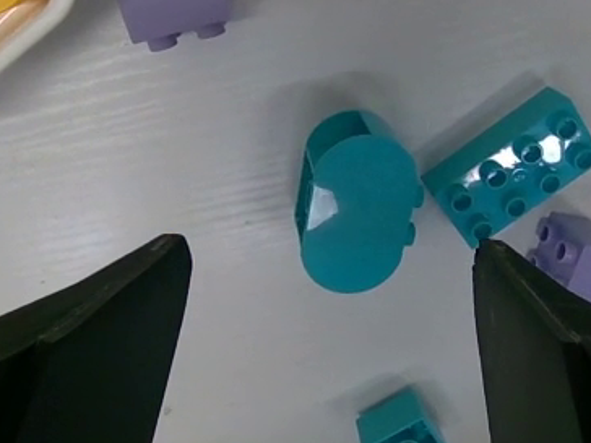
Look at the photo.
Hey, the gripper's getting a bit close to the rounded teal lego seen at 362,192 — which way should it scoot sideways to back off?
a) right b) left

b)

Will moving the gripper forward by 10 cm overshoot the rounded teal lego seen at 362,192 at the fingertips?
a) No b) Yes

b)

